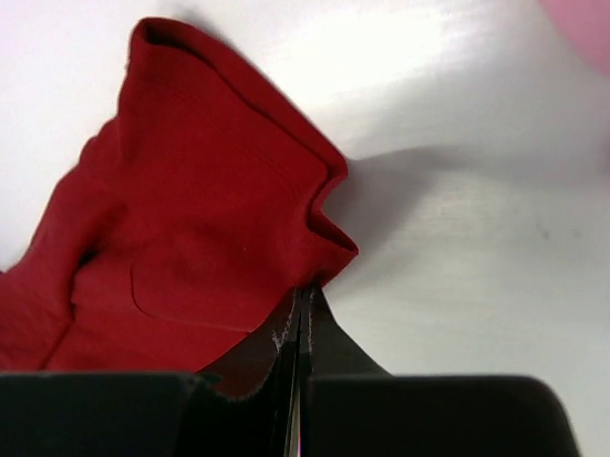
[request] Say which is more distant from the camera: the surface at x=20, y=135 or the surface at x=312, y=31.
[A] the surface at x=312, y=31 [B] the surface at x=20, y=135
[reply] B
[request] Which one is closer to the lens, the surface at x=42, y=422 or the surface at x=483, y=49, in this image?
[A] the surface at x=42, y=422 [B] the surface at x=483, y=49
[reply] A
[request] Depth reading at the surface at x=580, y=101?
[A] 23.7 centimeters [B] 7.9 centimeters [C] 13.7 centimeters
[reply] C
